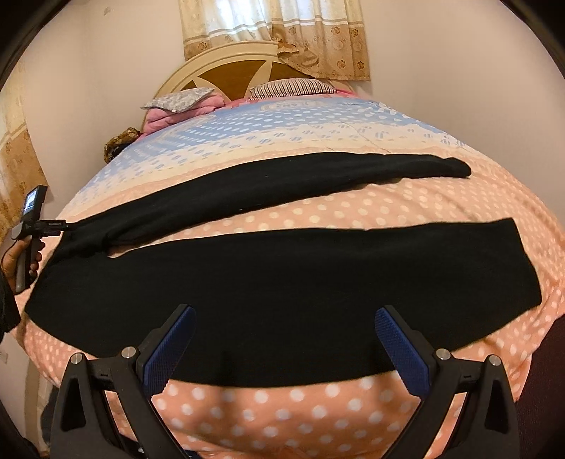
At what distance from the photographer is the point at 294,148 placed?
1.361ft

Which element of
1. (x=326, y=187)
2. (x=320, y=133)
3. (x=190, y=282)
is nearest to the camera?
(x=190, y=282)

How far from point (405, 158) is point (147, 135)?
1515 mm

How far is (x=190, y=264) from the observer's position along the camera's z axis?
0.616 feet

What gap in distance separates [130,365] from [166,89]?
6.818ft

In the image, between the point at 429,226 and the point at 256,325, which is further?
the point at 429,226

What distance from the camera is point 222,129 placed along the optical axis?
69.4cm

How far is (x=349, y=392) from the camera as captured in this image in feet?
0.39

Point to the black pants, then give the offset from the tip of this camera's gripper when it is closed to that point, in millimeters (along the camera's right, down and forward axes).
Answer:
[247,293], offset (-30, 2, 36)

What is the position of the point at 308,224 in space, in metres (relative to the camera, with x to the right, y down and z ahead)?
(0.022, -0.019, 0.203)

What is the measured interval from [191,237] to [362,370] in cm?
20.0

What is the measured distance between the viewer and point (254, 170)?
0.984 feet

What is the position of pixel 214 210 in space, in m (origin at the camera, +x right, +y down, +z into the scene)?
(-0.077, -0.037, 0.228)

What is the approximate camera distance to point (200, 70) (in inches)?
48.91

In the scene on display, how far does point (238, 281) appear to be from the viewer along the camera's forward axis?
171mm

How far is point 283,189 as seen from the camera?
23.2 centimetres

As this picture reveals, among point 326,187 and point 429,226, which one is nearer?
point 429,226

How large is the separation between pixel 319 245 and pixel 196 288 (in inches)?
4.38

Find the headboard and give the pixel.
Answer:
(226, 60)
